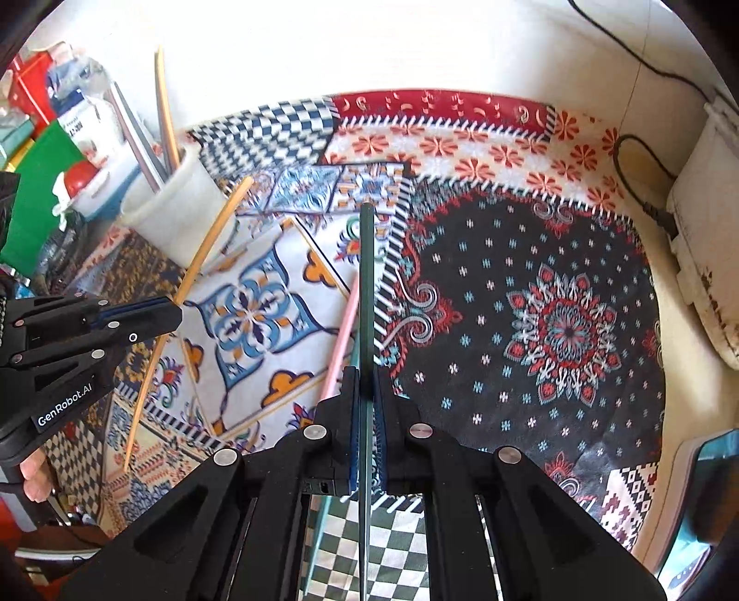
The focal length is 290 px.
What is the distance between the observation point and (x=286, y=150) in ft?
0.967

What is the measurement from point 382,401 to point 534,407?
12.5 cm

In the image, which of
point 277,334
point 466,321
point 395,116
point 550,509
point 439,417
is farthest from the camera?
point 395,116

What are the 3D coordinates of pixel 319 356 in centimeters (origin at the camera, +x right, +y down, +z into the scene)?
(-2.8, 3.5, 19.1)

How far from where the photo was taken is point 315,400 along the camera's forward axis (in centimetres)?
17.9

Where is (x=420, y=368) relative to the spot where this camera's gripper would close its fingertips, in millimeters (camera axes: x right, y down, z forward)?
(37, 4, 47)

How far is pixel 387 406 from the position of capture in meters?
0.091

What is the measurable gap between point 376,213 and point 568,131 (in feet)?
0.815

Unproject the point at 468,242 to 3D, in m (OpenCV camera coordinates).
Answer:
(0.083, -0.048, 0.207)

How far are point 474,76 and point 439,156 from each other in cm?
10.8

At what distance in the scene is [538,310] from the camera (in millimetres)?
176

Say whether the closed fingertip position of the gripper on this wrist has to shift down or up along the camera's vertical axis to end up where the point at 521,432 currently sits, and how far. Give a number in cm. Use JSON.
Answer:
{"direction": "down", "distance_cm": 4.4}

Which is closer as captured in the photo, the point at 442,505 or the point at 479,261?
the point at 442,505

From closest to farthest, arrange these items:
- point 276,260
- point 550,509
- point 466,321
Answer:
point 550,509, point 466,321, point 276,260

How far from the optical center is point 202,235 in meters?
0.224

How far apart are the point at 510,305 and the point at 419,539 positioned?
6.65 inches

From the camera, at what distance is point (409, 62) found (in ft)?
0.706

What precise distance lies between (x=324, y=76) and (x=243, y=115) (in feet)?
0.416

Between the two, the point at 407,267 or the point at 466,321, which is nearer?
the point at 466,321

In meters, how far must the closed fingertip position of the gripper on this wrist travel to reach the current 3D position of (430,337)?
0.072

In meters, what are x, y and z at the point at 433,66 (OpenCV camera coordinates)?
(0.075, -0.249, 0.213)

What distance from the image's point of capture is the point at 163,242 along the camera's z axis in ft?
0.670

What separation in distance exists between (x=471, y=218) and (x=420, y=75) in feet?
0.585

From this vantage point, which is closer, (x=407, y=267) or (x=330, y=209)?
(x=407, y=267)

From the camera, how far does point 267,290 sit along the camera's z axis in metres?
0.221

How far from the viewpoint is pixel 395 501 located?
0.474 feet

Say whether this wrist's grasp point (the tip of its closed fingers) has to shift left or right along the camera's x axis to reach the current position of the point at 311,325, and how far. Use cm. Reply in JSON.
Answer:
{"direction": "left", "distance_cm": 3.7}
